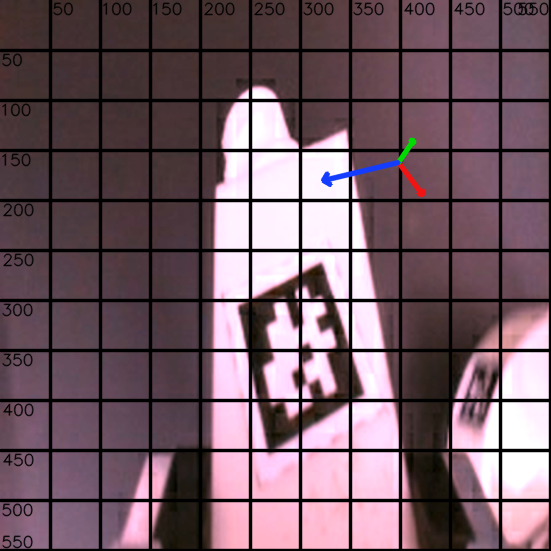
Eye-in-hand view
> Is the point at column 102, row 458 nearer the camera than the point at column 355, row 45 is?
Yes
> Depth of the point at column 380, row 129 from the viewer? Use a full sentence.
The range from the camera to the point at column 380, row 129 is 8.7 inches.
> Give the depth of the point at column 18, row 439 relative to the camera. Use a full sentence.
The camera is separated from the point at column 18, row 439 by 7.4 inches.
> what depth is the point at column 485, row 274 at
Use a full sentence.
The estimated depth of the point at column 485, row 274 from the camera is 8.7 inches.
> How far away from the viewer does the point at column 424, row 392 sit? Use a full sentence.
The point at column 424, row 392 appears at a camera distance of 8.4 inches.
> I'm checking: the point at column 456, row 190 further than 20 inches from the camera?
No
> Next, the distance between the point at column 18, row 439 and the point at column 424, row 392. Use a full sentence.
In the real scene, the point at column 18, row 439 and the point at column 424, row 392 are separated by 8.1 inches, point to point.
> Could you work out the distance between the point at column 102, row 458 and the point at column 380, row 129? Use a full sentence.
Going straight from the point at column 102, row 458 to the point at column 380, row 129 covers 6.9 inches.
